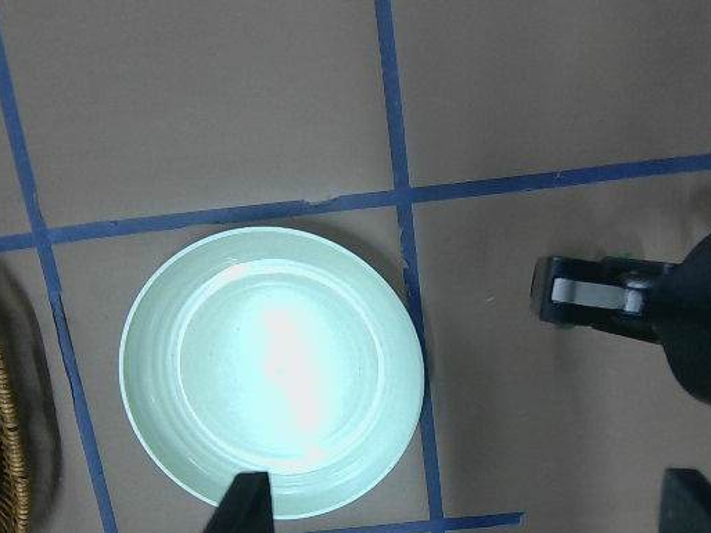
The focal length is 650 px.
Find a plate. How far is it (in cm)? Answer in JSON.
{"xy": [270, 356], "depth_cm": 43.7}
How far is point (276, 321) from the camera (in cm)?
43.1
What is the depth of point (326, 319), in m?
0.43
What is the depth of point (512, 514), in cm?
47.1
